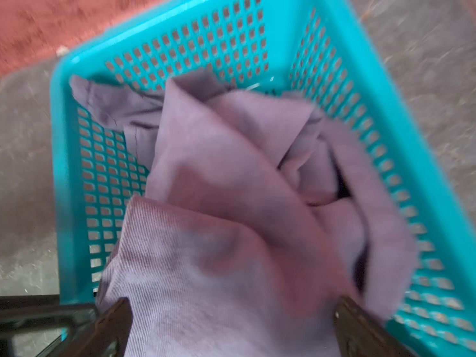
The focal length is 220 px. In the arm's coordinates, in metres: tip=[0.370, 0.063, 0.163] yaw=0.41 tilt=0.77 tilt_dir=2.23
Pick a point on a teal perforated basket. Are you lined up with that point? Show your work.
Teal perforated basket: at (273, 46)
Spot straight below the gripper: (262, 280)
Offset right in the image: about 0.024 m
Offset up in the image: about 0.237 m
Image right, in the arm's axes = (cos(yaw), sin(yaw)) = (cos(0.41), sin(0.41)) = (0.917, 0.399)
Image up, in the arm's axes = (-sin(yaw), cos(yaw)) = (-0.399, 0.917)
Move = offset right * image right + offset up * image up = 0.024 * (0.917, 0.399) + 0.237 * (-0.399, 0.917) = (-0.073, 0.227) m
New position = tip + move = (0.370, 0.063) + (-0.073, 0.227) = (0.297, 0.290) m
Length of the move = sqrt((-0.073)^2 + 0.227^2) = 0.238 m
Lined up (within 0.02 m)? 0.238 >= 0.02, so no
